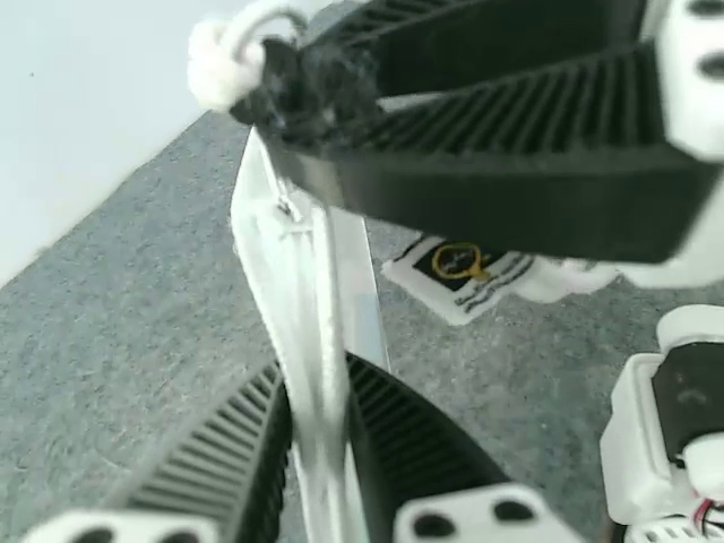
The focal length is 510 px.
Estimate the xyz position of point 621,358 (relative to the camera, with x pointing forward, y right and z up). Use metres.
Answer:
(0.275, 0.140, -0.044)

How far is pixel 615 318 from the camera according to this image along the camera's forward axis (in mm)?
288

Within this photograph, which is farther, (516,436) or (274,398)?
(516,436)

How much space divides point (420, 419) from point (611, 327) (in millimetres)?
222

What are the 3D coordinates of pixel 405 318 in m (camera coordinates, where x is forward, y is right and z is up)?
(0.318, 0.028, -0.026)

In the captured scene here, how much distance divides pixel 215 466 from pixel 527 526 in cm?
5.0

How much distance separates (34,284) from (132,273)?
3.61 inches

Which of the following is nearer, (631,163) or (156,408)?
(631,163)

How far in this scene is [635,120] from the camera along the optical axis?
0.06 m

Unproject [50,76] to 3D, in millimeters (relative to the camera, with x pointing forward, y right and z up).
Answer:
(414, -251, 162)

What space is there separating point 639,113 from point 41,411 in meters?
0.39

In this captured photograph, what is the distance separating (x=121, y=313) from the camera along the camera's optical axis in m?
0.38

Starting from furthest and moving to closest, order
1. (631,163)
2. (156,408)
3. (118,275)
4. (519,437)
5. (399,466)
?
(118,275), (156,408), (519,437), (399,466), (631,163)

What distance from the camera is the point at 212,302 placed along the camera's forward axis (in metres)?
0.36

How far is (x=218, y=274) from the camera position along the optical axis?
14.79 inches

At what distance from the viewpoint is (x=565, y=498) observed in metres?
0.24

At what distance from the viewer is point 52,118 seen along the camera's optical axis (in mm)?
427

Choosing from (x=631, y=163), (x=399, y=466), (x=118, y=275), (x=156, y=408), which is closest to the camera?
(x=631, y=163)

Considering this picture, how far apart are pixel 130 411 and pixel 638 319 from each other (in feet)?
1.02

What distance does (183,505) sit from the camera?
78 millimetres

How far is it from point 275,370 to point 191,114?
0.46 m

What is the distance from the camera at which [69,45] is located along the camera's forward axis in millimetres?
414

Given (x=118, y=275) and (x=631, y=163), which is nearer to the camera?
(x=631, y=163)
